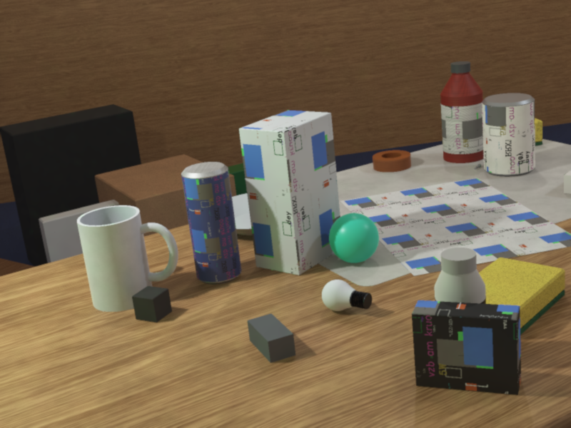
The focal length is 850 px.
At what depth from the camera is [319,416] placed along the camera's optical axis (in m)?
0.696

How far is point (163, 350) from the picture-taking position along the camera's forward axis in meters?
0.837

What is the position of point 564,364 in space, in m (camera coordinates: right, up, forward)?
(0.241, -0.130, 0.733)

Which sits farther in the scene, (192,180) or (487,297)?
(192,180)

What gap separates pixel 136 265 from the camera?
0.933 metres

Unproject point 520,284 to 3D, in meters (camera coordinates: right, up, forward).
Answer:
(0.229, -0.068, 0.828)

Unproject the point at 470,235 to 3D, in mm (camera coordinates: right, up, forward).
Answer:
(226, -26, 1041)

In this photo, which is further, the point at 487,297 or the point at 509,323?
the point at 487,297

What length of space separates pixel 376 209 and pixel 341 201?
0.067 m

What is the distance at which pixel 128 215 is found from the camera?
0.965m

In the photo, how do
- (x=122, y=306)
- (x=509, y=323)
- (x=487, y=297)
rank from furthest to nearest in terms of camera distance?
(x=122, y=306)
(x=487, y=297)
(x=509, y=323)

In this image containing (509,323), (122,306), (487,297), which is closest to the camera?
(509,323)

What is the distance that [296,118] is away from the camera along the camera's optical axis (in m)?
0.981

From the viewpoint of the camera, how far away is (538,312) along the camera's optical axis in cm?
81.6

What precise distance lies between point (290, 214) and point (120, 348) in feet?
0.789

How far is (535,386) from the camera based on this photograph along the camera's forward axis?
70.6 centimetres

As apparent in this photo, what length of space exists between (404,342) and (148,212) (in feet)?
6.279

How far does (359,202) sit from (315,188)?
233mm

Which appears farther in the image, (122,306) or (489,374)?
(122,306)

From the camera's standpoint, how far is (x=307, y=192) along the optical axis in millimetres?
971

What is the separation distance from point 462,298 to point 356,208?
46.7 cm

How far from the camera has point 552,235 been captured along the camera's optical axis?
1.013m

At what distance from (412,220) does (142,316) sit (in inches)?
15.47
